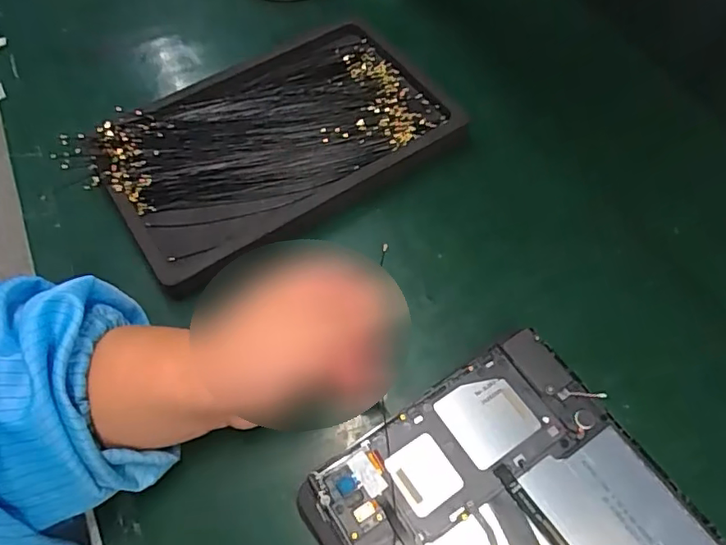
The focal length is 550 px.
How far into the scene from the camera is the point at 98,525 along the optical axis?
11.57 inches

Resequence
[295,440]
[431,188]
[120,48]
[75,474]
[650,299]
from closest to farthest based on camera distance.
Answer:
1. [75,474]
2. [295,440]
3. [650,299]
4. [431,188]
5. [120,48]

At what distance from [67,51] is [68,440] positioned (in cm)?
39.6

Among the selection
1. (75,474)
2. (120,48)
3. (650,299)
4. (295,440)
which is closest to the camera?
(75,474)

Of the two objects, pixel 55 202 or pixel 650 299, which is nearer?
pixel 650 299

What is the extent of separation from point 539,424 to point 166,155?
30.5 centimetres

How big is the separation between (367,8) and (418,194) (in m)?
0.24

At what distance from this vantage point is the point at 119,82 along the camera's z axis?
0.47m

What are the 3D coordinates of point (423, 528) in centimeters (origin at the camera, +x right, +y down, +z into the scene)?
(2.9, 12.4, 26.6)

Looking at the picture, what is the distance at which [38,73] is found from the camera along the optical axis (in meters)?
0.48

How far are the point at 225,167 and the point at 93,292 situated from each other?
0.14 metres

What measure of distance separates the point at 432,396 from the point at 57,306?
192 mm

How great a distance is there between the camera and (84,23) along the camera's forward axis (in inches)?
20.21

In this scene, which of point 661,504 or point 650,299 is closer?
point 661,504

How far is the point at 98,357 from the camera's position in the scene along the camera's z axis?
0.883 feet

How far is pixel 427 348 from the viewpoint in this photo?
33.4cm

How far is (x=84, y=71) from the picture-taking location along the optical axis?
18.69 inches

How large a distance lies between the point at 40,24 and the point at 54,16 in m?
0.02

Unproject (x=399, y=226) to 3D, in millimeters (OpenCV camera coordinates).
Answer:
(25, -32, 375)

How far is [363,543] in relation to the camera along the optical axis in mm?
264

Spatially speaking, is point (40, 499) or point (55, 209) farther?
point (55, 209)

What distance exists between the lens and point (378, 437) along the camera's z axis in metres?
0.29

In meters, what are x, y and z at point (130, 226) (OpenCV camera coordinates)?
(-0.160, -0.031, 0.376)
